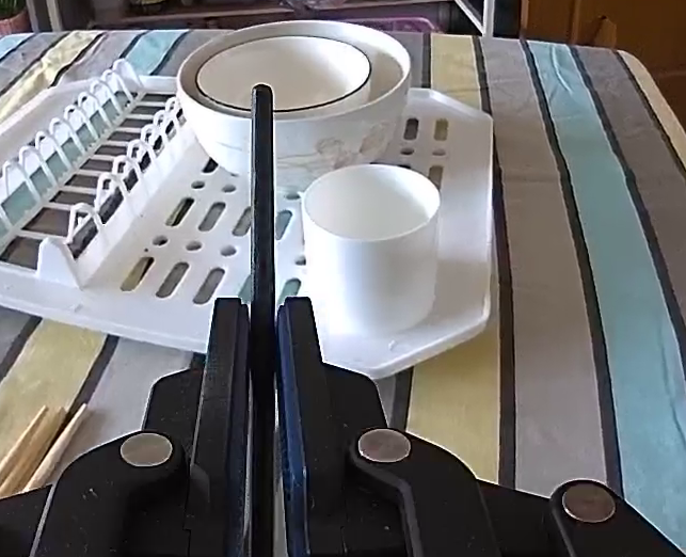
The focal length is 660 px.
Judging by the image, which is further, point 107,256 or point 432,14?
point 432,14

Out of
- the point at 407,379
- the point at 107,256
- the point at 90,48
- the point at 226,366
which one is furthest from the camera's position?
the point at 90,48

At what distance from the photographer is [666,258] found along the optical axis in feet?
1.27

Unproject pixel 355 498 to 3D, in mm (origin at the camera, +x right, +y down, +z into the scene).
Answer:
(2, 28, 80)

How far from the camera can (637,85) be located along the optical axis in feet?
1.83

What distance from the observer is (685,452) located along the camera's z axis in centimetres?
28.3

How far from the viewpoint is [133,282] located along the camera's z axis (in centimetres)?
36.7

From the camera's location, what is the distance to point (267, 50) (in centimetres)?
45.4

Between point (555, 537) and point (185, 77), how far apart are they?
0.39 m

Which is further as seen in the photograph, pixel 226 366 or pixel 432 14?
pixel 432 14

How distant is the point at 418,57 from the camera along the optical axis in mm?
599

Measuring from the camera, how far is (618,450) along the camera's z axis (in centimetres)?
28.9

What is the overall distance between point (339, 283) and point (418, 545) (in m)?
0.24

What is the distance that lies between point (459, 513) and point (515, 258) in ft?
1.09

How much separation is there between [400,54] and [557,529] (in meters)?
0.40

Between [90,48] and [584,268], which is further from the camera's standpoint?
[90,48]

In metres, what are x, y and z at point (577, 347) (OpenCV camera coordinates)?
(0.126, 0.040, 0.339)

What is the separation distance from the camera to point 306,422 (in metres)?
0.09

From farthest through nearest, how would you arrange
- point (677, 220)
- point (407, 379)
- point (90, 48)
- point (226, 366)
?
point (90, 48) → point (677, 220) → point (407, 379) → point (226, 366)

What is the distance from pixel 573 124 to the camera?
507 millimetres

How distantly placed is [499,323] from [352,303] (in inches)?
3.49

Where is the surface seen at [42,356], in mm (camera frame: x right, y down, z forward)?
(-160, 47, 329)

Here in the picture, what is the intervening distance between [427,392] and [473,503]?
248 mm
